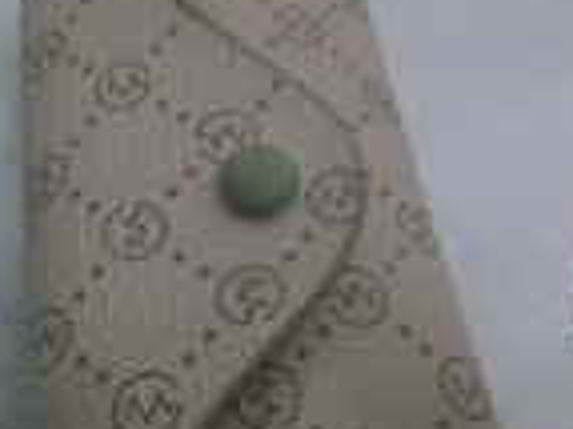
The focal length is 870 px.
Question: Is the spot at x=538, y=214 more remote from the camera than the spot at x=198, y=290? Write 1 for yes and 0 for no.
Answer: 1

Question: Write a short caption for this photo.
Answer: Patterned beige pouch with a snap button

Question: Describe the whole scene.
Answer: A beige pouch-like item with a curved flap fills most of the view, resting on a pale, plain surface. It is covered in a brown pattern of circled letter-like marks joined by dotted diagonal lines. A round green snap button sits on the flap, and the image is slightly blurry.

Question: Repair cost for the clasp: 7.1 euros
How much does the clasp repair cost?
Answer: 7.1 euros

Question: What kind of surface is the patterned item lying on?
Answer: A plain, whitish surface

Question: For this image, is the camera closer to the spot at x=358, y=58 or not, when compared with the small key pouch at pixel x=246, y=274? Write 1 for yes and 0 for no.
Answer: 0

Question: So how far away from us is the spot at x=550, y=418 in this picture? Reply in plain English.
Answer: About 137 mm.

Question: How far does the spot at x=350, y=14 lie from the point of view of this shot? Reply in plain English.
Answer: Looks like 149 mm.

